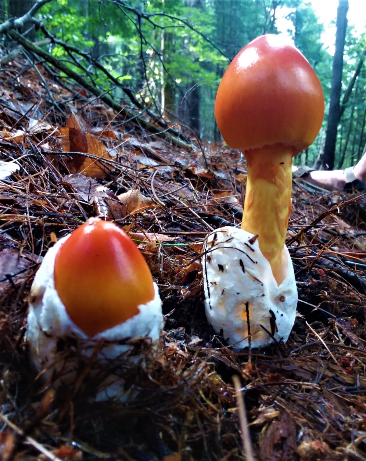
Depth-wise, the white volva at (x=66, y=331) or the orange-red dome cap at (x=269, y=98): which comes first? Answer: the white volva
How far from the camera would you say the small emerging mushroom at (x=267, y=145) is? Answer: 21.4 centimetres from the camera.
camera to the orange mushroom cap at (x=101, y=277) distance pls Answer: It's roughly 15.3 centimetres from the lens.
Pixel (x=104, y=311) or pixel (x=281, y=252), which one's closer? Answer: Pretty sure it's pixel (x=104, y=311).
Pixel (x=305, y=330) — depth? Answer: Maybe 24.7 centimetres.
depth from camera for pixel (x=278, y=173) Answer: Somewhere near 21.9 centimetres.
